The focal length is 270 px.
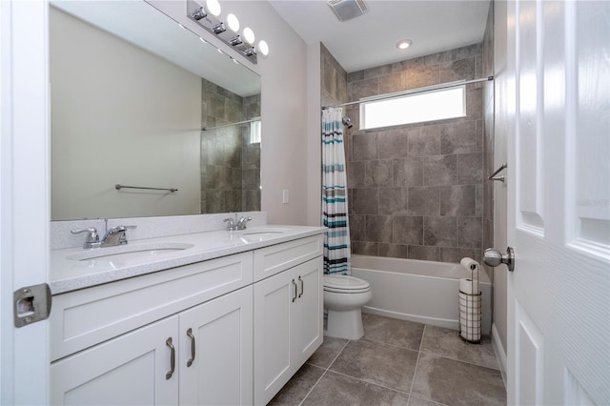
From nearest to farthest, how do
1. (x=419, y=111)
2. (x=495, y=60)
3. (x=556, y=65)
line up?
(x=556, y=65)
(x=495, y=60)
(x=419, y=111)

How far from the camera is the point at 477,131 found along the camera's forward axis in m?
2.74

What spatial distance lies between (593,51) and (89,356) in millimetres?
1112

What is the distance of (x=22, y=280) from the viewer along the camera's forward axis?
395mm

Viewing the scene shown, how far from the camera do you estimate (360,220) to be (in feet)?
10.9

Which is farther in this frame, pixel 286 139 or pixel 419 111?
pixel 419 111

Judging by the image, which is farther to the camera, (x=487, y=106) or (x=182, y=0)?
(x=487, y=106)

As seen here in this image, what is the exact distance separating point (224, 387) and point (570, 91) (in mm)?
1308

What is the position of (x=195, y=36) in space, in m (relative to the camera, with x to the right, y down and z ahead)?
(-0.65, -0.99, 1.57)

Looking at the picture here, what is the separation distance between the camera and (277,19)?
2.24 metres

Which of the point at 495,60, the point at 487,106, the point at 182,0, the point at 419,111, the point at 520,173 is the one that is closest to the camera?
the point at 520,173

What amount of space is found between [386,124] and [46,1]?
3.19 metres

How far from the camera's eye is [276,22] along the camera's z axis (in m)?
2.23

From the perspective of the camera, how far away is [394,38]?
103 inches

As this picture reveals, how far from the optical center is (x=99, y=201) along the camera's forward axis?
1154mm

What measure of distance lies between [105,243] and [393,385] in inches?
66.1

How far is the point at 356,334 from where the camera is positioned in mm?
2102

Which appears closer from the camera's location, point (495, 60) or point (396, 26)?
point (495, 60)

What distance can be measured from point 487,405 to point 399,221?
6.28 ft

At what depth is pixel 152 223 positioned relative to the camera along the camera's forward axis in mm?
1331

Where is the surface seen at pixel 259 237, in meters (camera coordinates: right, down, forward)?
(-0.24, 0.19, 1.43)

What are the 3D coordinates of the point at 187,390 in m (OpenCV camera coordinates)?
(-0.40, 0.63, 0.89)

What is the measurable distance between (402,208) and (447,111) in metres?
1.17
